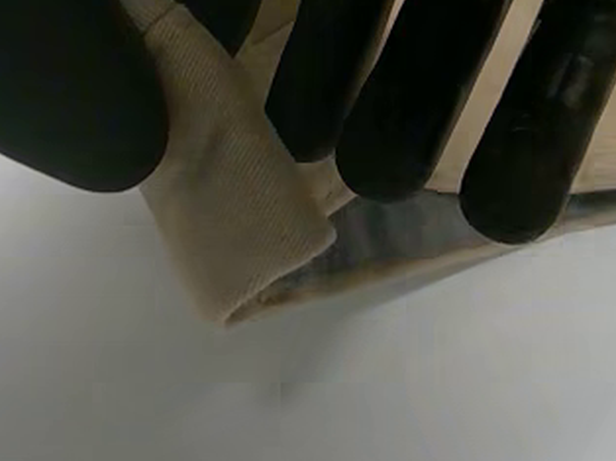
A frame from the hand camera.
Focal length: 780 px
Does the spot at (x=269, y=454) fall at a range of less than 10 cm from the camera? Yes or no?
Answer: no
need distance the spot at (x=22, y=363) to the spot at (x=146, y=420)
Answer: 4.9 cm
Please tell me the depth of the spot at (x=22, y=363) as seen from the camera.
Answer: 27.3 cm
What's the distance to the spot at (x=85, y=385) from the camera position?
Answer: 27.6 cm
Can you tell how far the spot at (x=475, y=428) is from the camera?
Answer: 30.3 cm
